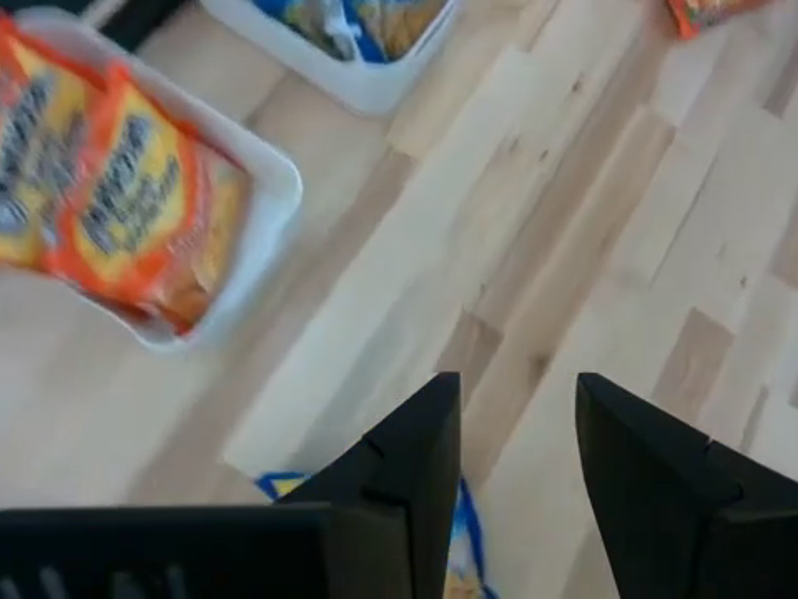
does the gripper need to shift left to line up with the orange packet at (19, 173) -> yes
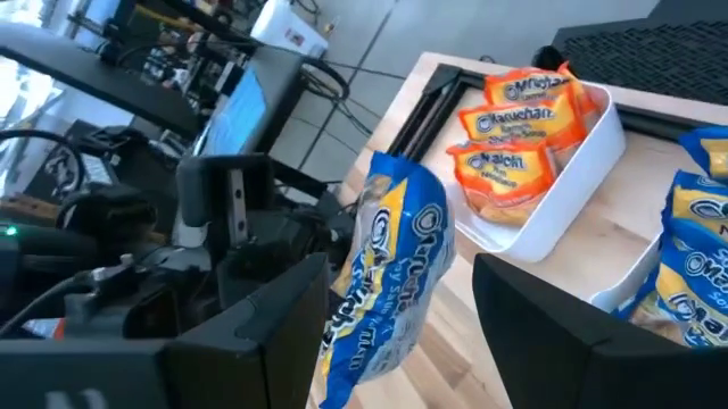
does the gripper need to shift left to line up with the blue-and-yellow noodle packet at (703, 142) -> no
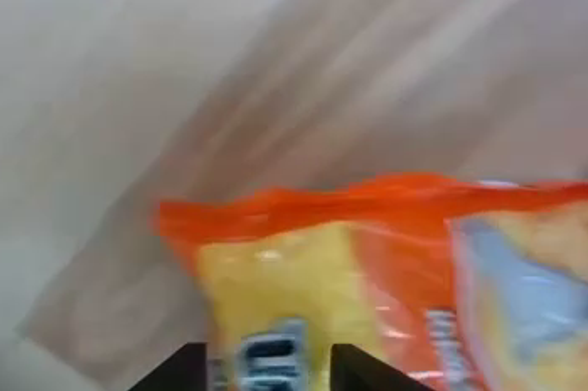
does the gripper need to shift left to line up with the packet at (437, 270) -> no
